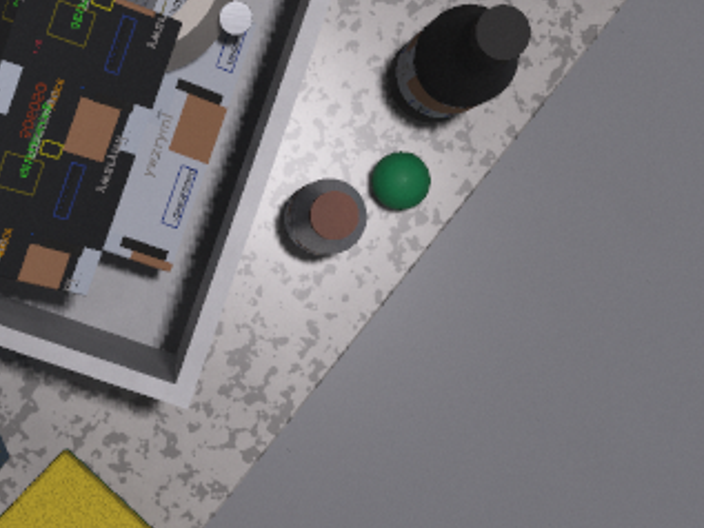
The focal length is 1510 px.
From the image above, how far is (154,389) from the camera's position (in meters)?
0.801

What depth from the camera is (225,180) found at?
40.18 inches

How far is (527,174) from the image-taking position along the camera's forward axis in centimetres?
170.2

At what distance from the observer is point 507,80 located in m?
0.895

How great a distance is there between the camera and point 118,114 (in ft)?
2.688

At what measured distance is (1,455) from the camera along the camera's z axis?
975 mm

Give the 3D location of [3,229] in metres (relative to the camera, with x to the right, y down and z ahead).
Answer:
(-0.185, -0.018, 0.797)

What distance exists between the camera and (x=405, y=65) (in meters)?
0.958

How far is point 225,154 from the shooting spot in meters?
1.020

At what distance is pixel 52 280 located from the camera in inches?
32.45
